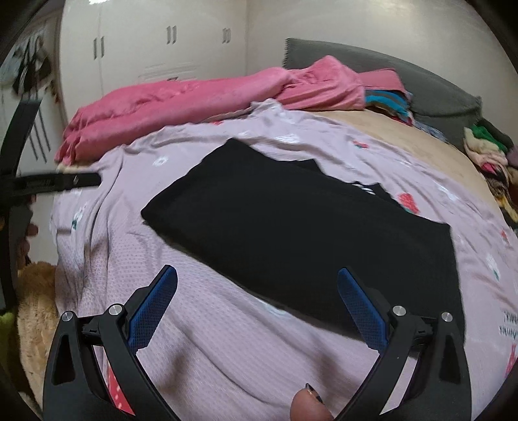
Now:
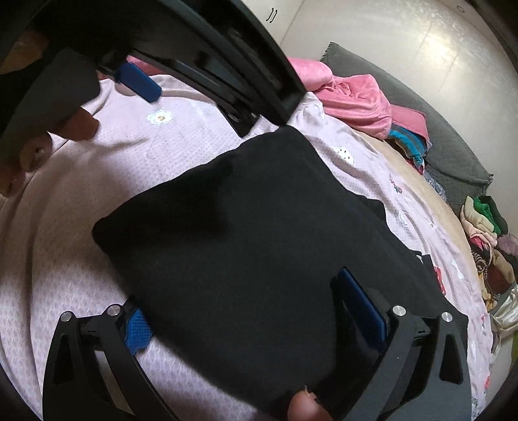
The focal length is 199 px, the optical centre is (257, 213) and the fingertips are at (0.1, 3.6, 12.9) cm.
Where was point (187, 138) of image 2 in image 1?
[178, 168]
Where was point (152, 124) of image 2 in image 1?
[156, 167]
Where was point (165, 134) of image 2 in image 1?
[164, 171]
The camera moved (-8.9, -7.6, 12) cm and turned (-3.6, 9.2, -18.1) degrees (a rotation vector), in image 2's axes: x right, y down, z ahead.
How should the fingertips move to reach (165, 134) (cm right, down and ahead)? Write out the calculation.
In image 1: (164, 171)
Lens distortion: too large to triangulate
Depth by eye ~ 18.9 cm
Right of the camera ~ -10.0 cm
Down from the camera ~ -8.6 cm
From the fingertips = (right, down, depth) - fingertips = (-10.0, -8.6, 18.9) - (0.1, 3.6, 12.9) = (-10.1, -12.2, 6.0) cm
Is that point where the fingertips would close? no
